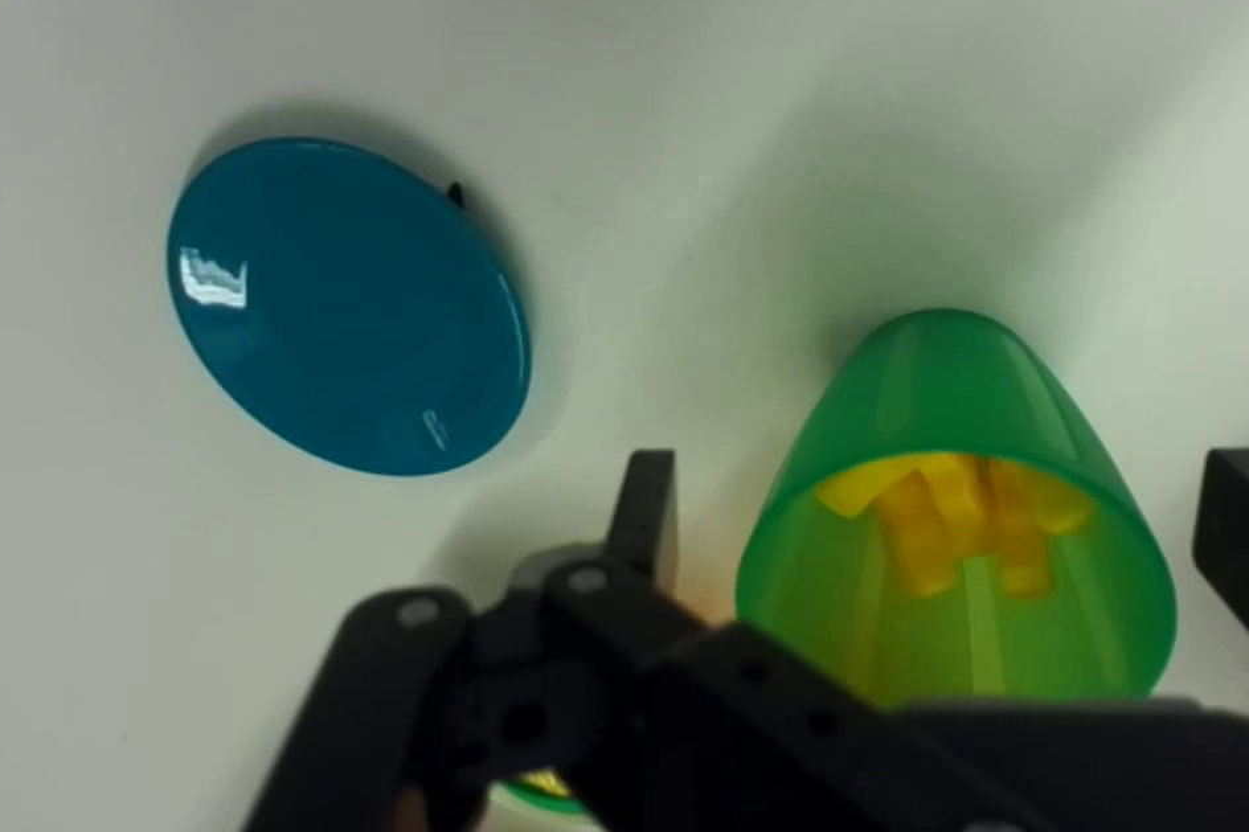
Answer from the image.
more remote of the teal lid and the green cup - The teal lid
the teal lid real width - 97mm
